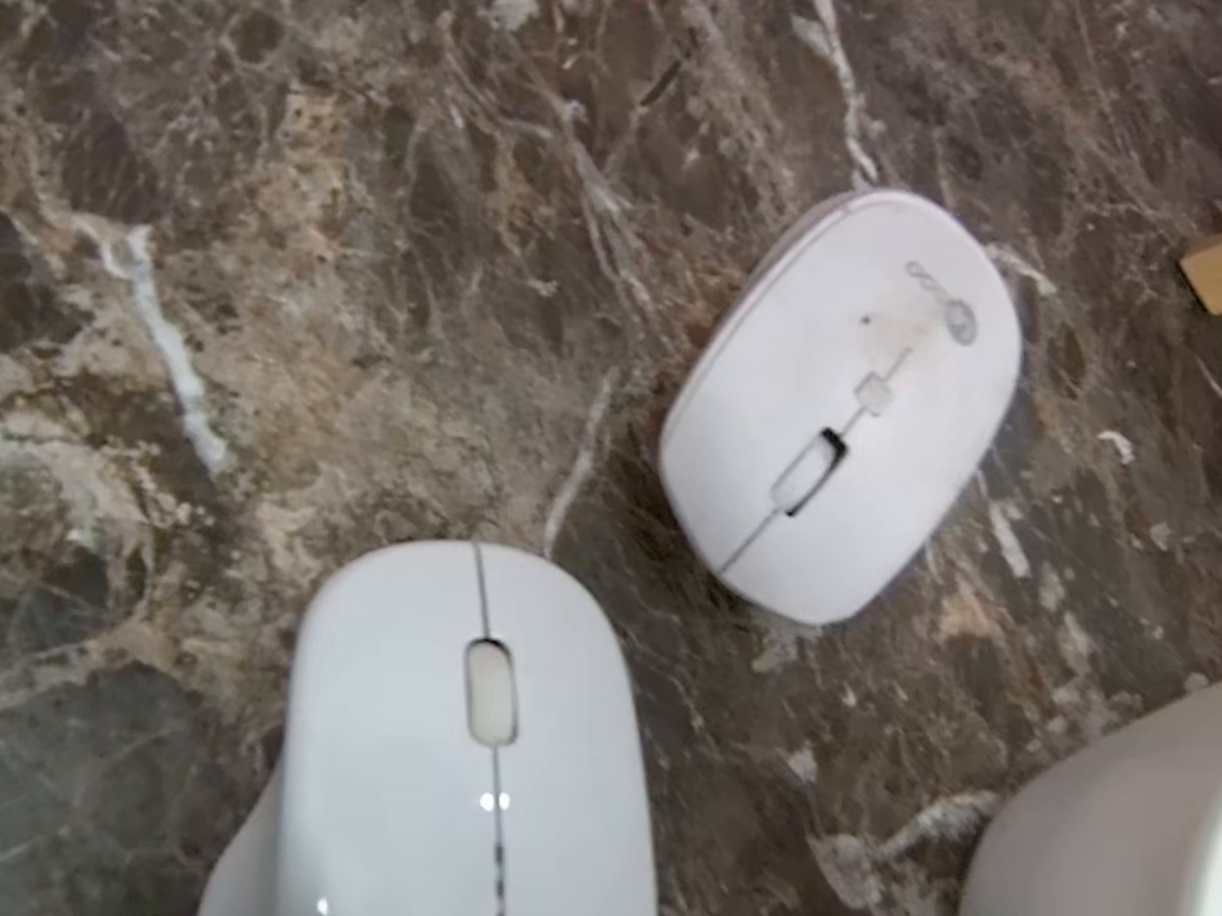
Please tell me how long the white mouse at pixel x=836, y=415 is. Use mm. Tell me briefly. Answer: Measured along its longest side, the white mouse at pixel x=836, y=415 is about 90 mm.
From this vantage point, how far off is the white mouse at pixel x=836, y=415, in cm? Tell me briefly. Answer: The camera is separated from the white mouse at pixel x=836, y=415 by 18.3 cm.
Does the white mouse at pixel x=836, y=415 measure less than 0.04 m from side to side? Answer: No
